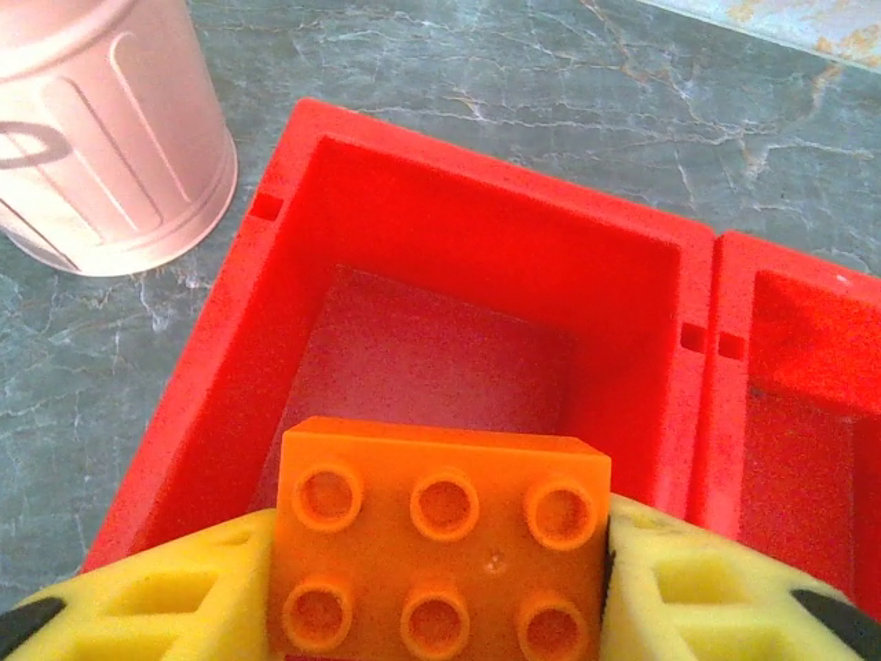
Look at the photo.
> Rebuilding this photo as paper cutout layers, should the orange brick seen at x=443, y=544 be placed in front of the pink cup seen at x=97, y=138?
Yes.
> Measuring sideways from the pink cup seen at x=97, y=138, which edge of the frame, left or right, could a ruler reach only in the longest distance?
Right.
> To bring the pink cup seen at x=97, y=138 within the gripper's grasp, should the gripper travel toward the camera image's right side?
No.
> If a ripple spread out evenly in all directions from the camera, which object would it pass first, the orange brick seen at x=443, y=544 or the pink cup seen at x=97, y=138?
The orange brick.
